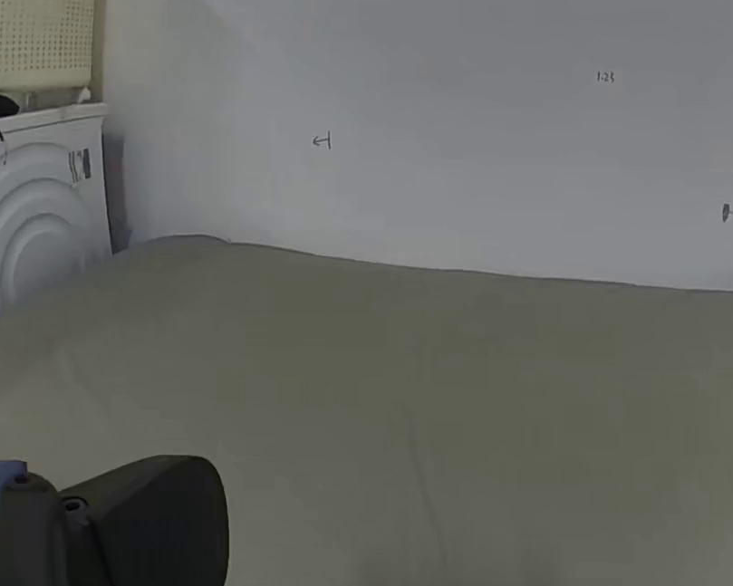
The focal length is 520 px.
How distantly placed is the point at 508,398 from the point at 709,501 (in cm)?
29.3

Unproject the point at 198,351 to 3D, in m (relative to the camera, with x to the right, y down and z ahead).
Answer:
(-0.261, 0.093, 0.782)

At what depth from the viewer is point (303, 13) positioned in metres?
1.091

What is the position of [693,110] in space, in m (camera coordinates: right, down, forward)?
(0.713, -0.403, 0.924)

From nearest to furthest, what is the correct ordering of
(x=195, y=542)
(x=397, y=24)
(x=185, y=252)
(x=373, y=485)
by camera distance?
(x=195, y=542)
(x=373, y=485)
(x=397, y=24)
(x=185, y=252)

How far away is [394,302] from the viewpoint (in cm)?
97.1

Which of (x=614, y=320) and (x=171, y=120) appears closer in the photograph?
(x=614, y=320)

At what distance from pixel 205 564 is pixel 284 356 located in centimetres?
69.8

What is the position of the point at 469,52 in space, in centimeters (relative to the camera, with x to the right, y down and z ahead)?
(20.7, -52.3, 102.2)

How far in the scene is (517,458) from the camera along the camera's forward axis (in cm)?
54.3

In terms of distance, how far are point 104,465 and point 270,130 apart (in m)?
0.901

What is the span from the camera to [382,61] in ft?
3.553

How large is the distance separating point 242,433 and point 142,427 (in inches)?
5.10

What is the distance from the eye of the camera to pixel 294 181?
1248 millimetres

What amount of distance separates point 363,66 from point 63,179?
77.2 centimetres

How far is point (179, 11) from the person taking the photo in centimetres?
117.3

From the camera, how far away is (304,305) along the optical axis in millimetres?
957

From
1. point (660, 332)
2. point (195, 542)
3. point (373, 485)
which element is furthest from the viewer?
point (660, 332)

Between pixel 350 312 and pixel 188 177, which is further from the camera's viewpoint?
pixel 188 177

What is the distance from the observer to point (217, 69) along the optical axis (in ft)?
3.935

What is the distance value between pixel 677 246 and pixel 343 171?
2.682ft

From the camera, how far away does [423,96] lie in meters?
1.086

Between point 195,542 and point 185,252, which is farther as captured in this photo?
point 185,252
